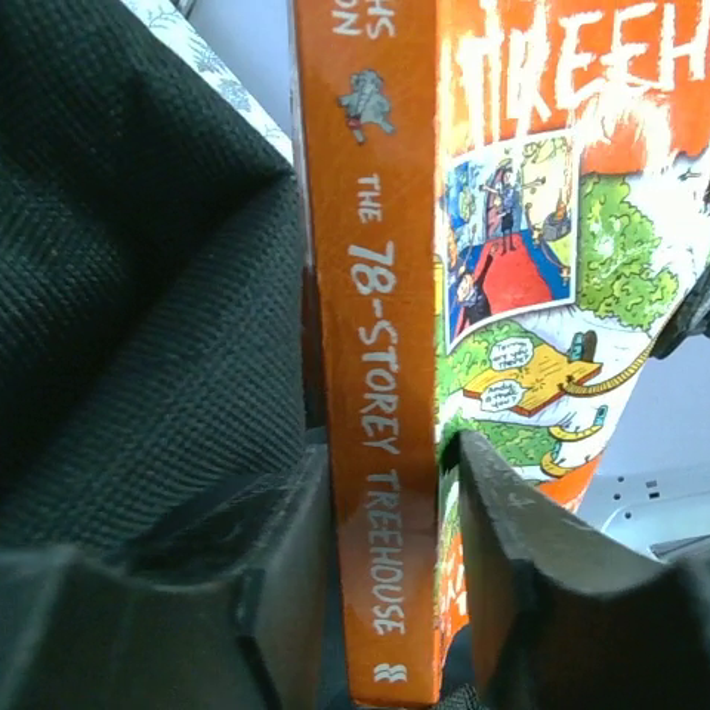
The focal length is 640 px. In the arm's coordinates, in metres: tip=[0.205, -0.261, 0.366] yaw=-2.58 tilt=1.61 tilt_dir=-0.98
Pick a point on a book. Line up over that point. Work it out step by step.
Book: at (549, 141)
Where the gripper would land: (397, 441)
Error right in the image: about -0.018 m, after correcting for the viewing angle (in raw pixels, the point is right of the landing spot)
Error up in the image: about 0.018 m
Image right, in the arm's axes = (cos(yaw), sin(yaw)) = (cos(-2.58), sin(-2.58)) = (-0.846, -0.533)
Image up, in the arm's axes = (-sin(yaw), cos(yaw)) = (0.533, -0.846)
Move = error right * image right + error up * image up = -0.018 * (-0.846, -0.533) + 0.018 * (0.533, -0.846) = (0.025, -0.006) m
Goal = tip + move = (0.205, -0.261) + (0.025, -0.006) = (0.230, -0.267) m
Distance to move = sqrt(0.025^2 + (-0.006)^2) = 0.026 m
Lined up already (within 0.02 m)? 0.026 >= 0.02, so no
